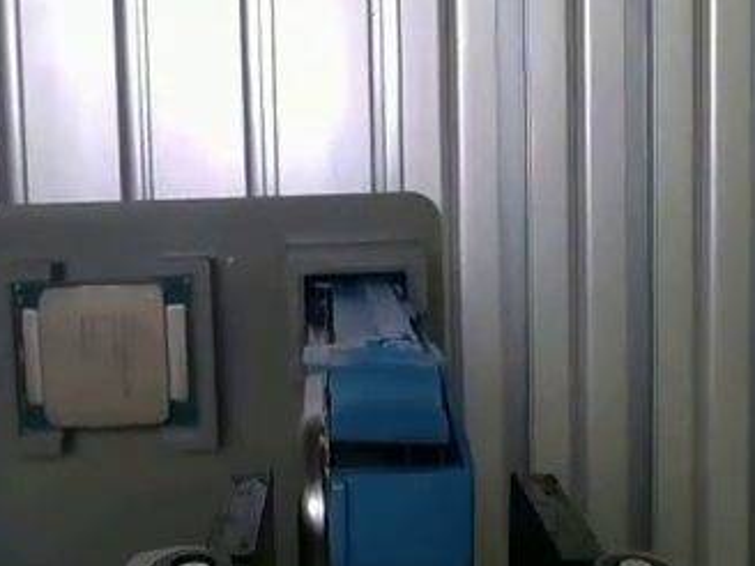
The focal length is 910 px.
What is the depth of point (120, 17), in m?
0.28
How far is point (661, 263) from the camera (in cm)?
28.7
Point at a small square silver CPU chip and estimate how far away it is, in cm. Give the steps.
Location: (104, 355)
Edges: (100, 287), (106, 427)
Apparent size = sqrt((106 - 100)**2 + (427 - 287)**2) = 140 px
Actual size ~ 4.2 cm
Distance = focal length * actual size / apparent size = 910 * 4.2 / 140 = 27.3 cm
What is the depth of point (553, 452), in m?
0.29
